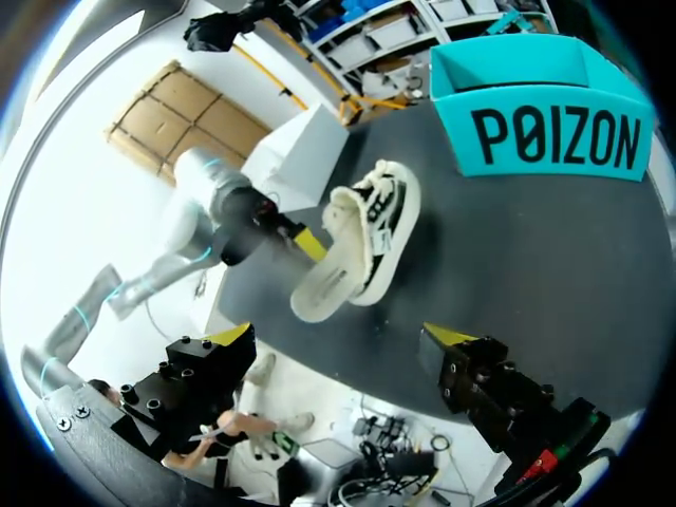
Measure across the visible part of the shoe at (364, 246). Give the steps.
Real size ≈ 11.8 cm
Edges: (327, 232), (398, 260)
Size in the image = √((398 - 327)² + (260 - 232)²) = 76 px
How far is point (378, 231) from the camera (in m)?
0.31
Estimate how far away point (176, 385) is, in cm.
4.9
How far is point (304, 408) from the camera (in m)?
1.12
